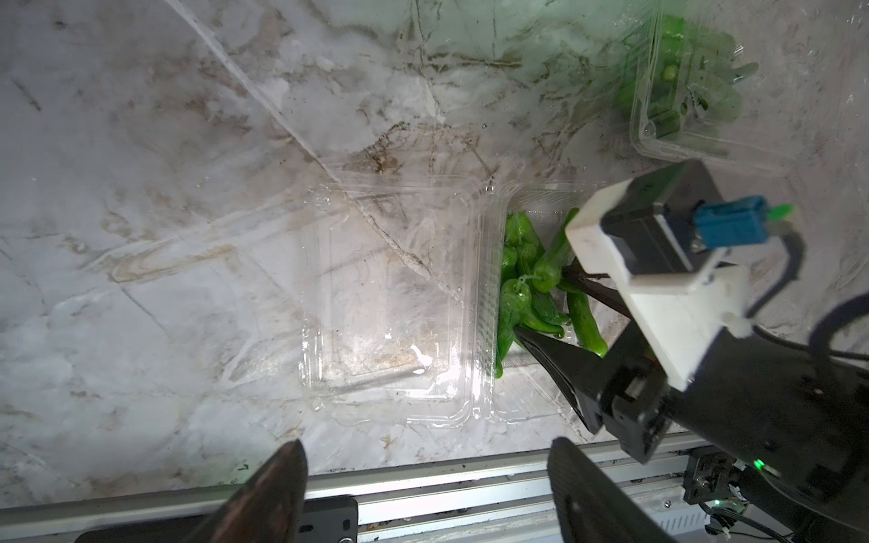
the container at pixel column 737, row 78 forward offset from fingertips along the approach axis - 265 millimeters
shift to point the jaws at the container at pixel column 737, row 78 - right by 282 millimeters; up by 117 millimeters
